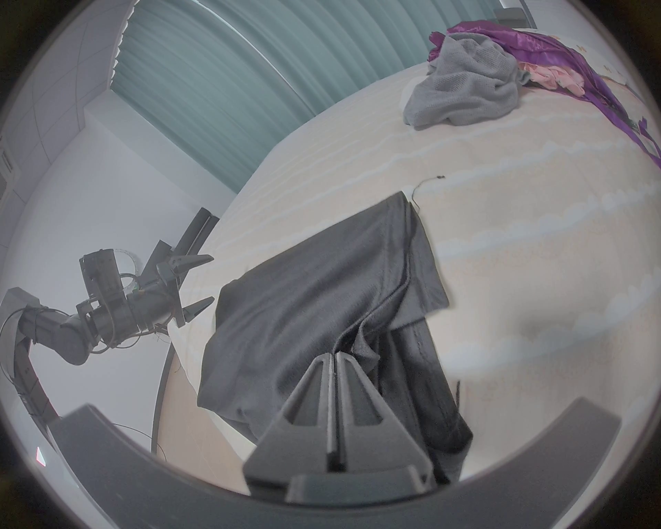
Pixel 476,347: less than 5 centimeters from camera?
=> No.
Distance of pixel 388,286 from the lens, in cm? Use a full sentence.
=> The estimated depth of pixel 388,286 from the camera is 11.6 centimeters.
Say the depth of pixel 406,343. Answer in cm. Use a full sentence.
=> In this image, the depth of pixel 406,343 is roughly 10.1 centimeters.
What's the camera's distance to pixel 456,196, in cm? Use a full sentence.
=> Relative to the camera, pixel 456,196 sits at a depth of 13.5 centimeters.
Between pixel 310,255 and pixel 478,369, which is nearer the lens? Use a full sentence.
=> When pixel 478,369 and pixel 310,255 are compared by distance to the camera, the closer is pixel 478,369.
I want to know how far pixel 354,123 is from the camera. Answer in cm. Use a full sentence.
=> In this image, the depth of pixel 354,123 is roughly 41.1 centimeters.
